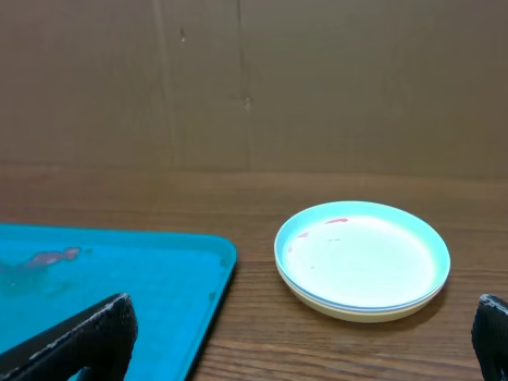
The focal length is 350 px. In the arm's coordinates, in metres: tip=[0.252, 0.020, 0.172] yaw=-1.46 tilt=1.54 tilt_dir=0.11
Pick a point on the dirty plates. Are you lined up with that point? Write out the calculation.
Dirty plates: pixel (362, 259)
Spot straight below the gripper: below the picture
Offset right in the picture ~ 0.065 m
Offset up in the picture ~ 0.247 m
Picture right, in the arm's axes = (cos(yaw), sin(yaw)) = (cos(-1.46), sin(-1.46)) = (0.111, -0.994)
Picture up, in the arm's axes = (-sin(yaw), cos(yaw)) = (0.994, 0.111)
Move = offset right * picture right + offset up * picture up = 0.065 * (0.111, -0.994) + 0.247 * (0.994, 0.111) = (0.253, -0.037) m
Goal = tip + move = (0.252, 0.020) + (0.253, -0.037) = (0.505, -0.017) m
Length of the move = sqrt(0.253**2 + (-0.037)**2) = 0.256 m
Lined up (within 0.02 m)? 0.256 >= 0.02, so no
